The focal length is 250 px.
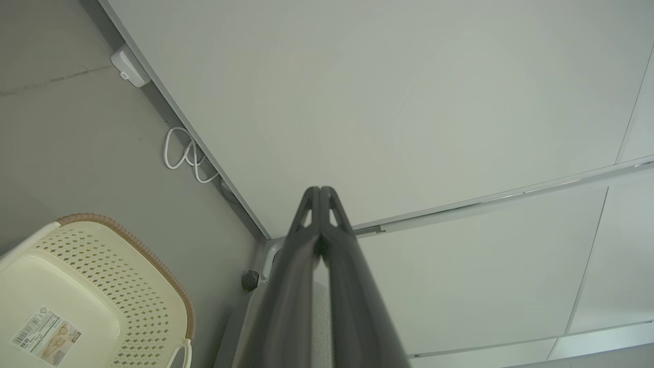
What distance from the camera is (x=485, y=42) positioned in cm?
57.9

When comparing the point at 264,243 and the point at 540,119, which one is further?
the point at 264,243

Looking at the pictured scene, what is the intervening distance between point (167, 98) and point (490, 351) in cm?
197.4

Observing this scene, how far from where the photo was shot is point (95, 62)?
1.862 ft

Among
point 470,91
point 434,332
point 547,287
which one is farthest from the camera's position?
point 434,332

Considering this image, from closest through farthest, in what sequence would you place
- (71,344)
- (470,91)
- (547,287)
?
(71,344) → (470,91) → (547,287)

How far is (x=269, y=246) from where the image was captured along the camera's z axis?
981 millimetres

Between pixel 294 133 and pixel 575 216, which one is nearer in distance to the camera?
pixel 294 133

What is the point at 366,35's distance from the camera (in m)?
0.580

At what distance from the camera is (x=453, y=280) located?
110.0 cm

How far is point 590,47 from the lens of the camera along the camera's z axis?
0.568 m

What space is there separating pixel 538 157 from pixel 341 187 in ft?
2.005

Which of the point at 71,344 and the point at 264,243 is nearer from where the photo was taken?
the point at 71,344

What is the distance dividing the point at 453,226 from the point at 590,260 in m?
0.661

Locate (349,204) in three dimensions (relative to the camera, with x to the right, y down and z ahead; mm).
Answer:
(76, 99, 865)

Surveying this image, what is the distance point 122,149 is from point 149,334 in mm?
415

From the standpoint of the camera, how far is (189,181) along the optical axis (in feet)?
2.506

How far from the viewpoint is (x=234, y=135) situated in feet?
2.417

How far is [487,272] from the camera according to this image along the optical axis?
105.5 cm

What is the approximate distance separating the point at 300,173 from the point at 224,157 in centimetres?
24.3

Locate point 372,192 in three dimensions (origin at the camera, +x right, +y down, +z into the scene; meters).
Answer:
(0.153, 0.058, 0.845)

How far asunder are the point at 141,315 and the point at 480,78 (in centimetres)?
91.9

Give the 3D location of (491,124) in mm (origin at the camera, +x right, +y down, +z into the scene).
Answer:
(462, -143, 694)
